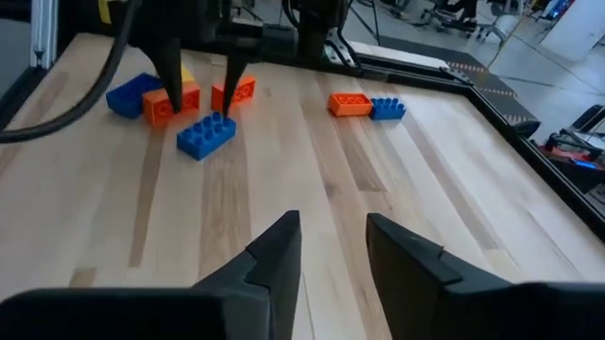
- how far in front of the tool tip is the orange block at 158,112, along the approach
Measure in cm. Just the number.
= 26.0
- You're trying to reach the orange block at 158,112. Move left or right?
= left
